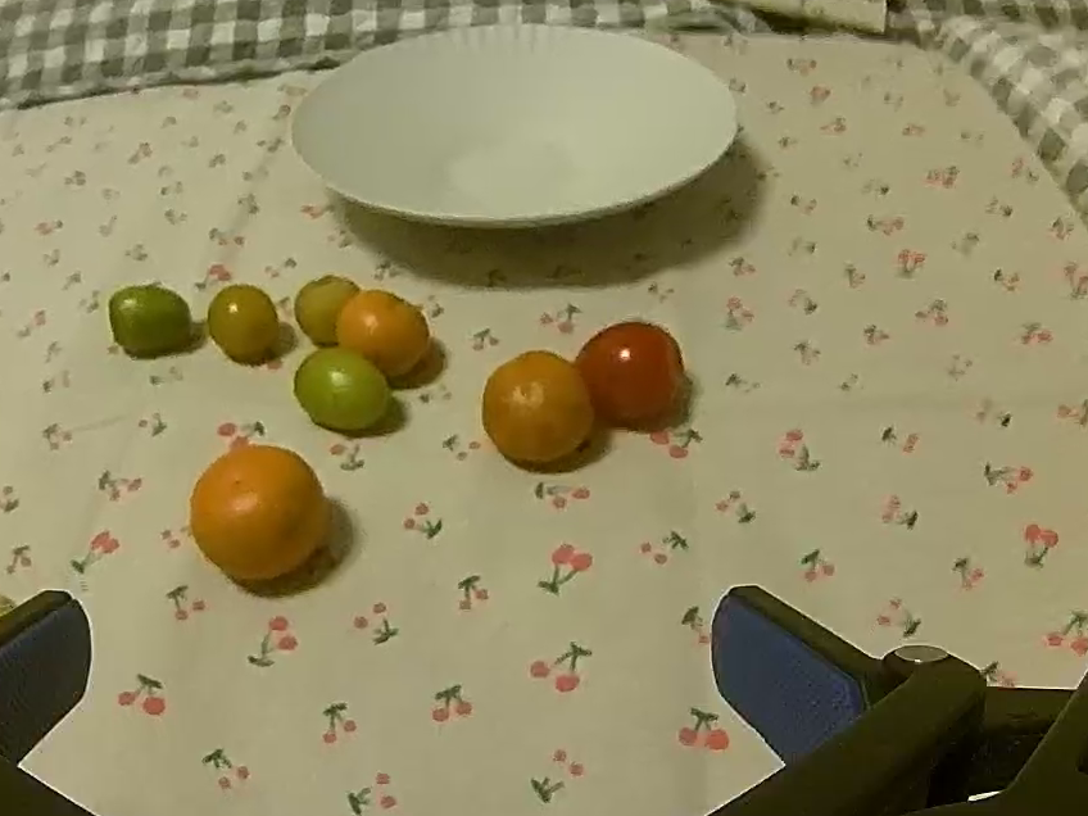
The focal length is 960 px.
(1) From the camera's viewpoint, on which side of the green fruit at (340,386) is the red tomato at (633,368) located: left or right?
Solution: Right
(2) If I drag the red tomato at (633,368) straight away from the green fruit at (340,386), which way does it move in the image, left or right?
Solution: Right
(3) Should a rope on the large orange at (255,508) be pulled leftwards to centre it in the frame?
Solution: No
